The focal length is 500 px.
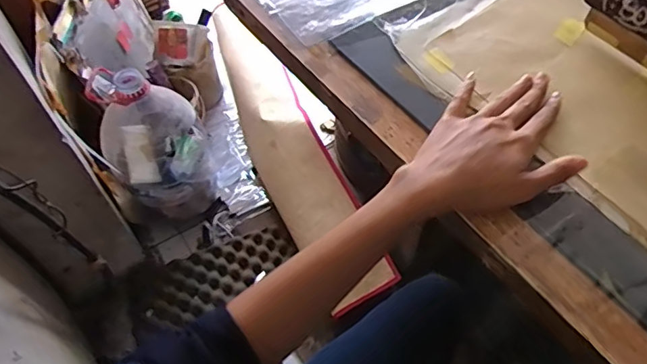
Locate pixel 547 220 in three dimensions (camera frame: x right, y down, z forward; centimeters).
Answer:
(16.4, 2.8, 37.1)

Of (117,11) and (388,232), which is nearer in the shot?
(388,232)

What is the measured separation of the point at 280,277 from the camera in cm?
37.1

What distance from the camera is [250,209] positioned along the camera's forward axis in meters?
1.378

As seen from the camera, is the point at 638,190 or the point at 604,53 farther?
the point at 604,53

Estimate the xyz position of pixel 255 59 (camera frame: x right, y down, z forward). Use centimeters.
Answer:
(-20.6, -37.1, 152.0)

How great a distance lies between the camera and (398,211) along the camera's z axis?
1.159 ft

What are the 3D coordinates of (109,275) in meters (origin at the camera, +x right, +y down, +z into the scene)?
(-0.507, 0.220, 1.194)

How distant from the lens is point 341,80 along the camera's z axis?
45.5 centimetres

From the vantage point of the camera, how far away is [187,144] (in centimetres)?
119.4

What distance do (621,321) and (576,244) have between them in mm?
57

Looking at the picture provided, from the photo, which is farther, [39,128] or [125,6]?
[125,6]

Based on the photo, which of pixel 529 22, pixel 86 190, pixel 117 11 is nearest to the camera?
pixel 529 22

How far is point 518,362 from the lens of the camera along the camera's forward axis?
107.5cm

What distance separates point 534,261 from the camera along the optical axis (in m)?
0.351

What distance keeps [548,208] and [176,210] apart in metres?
1.041

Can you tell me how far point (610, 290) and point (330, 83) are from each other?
0.269m

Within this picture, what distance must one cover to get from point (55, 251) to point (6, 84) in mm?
439

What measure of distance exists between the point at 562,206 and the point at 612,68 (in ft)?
0.530

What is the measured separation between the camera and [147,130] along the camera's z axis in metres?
1.177

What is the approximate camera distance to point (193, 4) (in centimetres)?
189.8

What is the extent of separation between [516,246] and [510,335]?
2.753ft

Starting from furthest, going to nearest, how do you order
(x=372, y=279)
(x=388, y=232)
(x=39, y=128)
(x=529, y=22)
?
1. (x=372, y=279)
2. (x=39, y=128)
3. (x=529, y=22)
4. (x=388, y=232)
